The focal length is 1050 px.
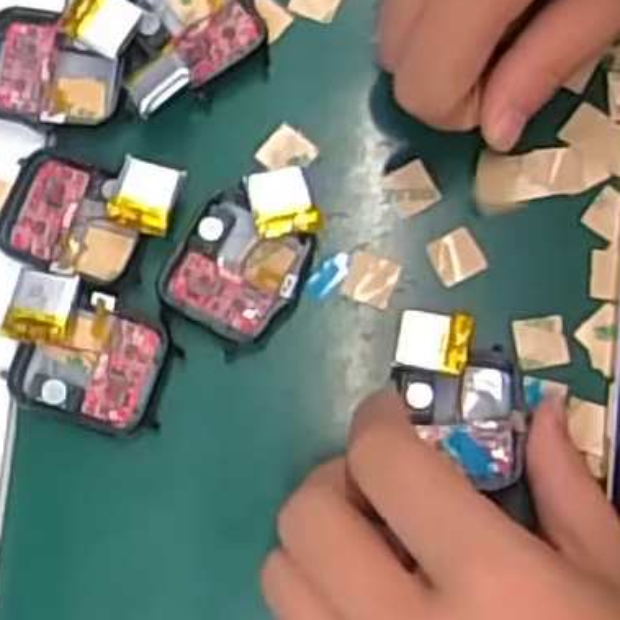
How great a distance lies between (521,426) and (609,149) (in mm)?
98

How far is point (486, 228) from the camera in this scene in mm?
332

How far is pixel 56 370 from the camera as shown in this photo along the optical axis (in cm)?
31.8

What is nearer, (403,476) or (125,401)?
(403,476)

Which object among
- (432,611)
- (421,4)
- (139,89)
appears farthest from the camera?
(139,89)

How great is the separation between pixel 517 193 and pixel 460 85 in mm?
52

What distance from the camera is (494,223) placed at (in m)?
0.332

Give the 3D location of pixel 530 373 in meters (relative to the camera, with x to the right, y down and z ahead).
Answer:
(0.068, 0.020, 0.322)

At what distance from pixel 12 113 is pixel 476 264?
0.152 m

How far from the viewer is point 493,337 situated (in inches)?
12.76

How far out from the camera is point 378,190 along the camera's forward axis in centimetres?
33.6

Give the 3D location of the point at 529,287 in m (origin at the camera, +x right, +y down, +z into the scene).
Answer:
(0.069, -0.007, 0.328)

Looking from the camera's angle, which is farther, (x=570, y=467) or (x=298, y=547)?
(x=570, y=467)

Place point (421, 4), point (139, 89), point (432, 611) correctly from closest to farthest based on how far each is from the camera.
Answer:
point (432, 611) < point (421, 4) < point (139, 89)

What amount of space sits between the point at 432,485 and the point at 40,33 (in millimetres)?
193

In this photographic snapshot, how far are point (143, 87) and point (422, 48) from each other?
8.5cm

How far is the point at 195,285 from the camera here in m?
0.322

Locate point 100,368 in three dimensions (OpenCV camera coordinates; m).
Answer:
(-0.062, 0.018, 0.315)

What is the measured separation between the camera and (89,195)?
1.082 ft

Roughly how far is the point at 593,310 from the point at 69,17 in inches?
7.35

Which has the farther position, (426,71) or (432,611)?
(426,71)

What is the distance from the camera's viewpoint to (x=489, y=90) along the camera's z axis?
0.302 meters

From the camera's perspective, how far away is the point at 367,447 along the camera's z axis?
10.33 inches
